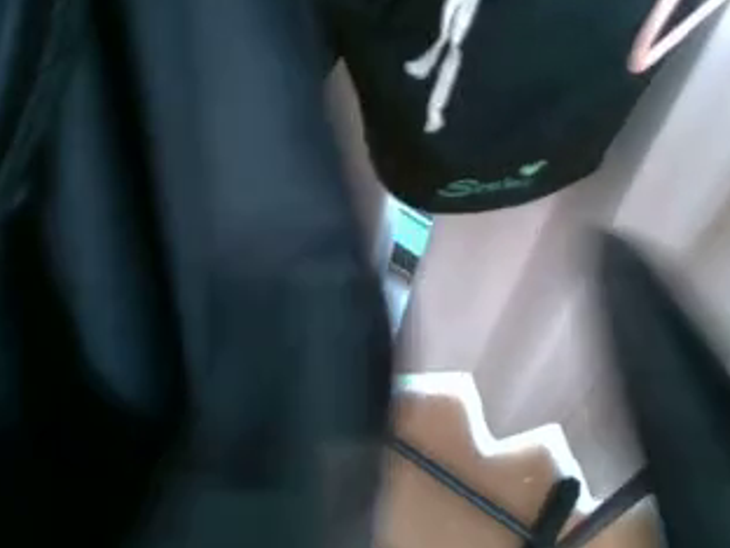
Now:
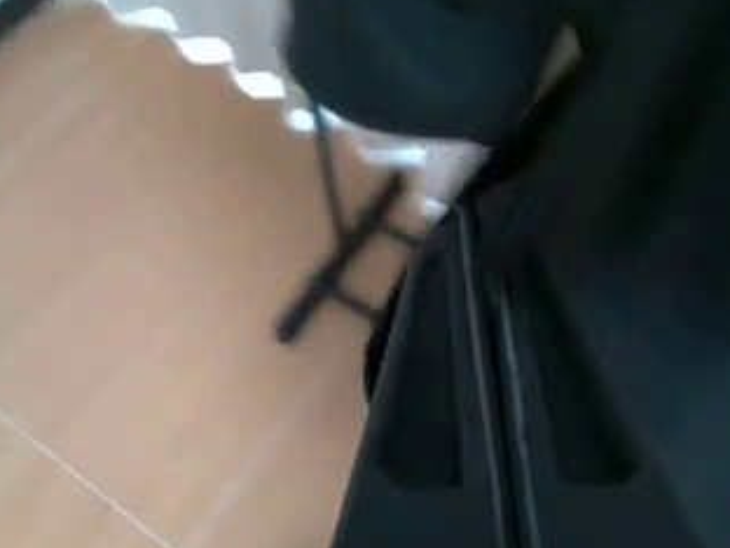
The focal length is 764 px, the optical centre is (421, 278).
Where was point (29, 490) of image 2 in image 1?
out of view
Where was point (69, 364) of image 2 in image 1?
out of view
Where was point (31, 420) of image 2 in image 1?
out of view
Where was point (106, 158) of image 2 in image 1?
out of view
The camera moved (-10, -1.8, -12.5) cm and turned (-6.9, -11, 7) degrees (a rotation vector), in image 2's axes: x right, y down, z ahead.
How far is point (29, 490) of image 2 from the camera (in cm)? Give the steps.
Match in image 1: out of view, so can't triangulate
Depth by eye ≈ 121.6 cm
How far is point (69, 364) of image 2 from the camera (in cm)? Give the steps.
Match in image 1: out of view, so can't triangulate
Depth by eye ≈ 132.1 cm
